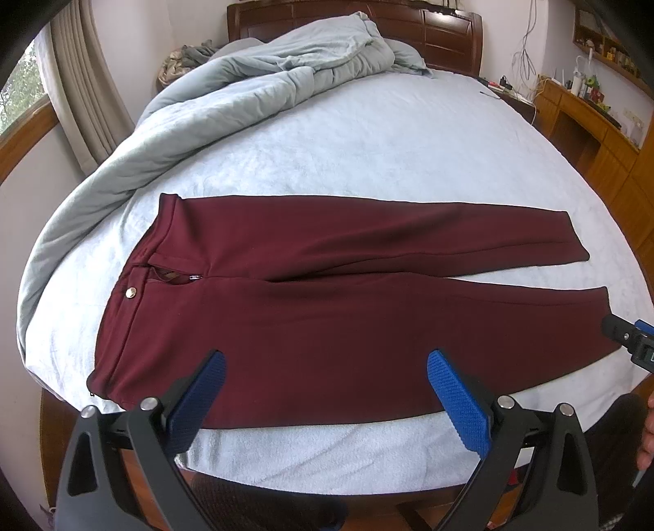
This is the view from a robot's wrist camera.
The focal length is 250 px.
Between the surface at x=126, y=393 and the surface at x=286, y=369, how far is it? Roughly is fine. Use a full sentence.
Going straight from the surface at x=286, y=369 to the surface at x=126, y=393 covers 23 cm.

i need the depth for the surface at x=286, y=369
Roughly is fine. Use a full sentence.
In this image, the depth of the surface at x=286, y=369 is roughly 26 cm.

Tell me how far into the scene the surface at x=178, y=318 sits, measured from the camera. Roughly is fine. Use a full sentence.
The surface at x=178, y=318 appears at a camera distance of 29 cm.

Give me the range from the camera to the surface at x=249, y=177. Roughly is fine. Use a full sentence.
In camera coordinates, the surface at x=249, y=177 has a depth of 49 cm.

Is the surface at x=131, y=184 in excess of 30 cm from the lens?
yes

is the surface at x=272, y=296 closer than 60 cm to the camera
yes

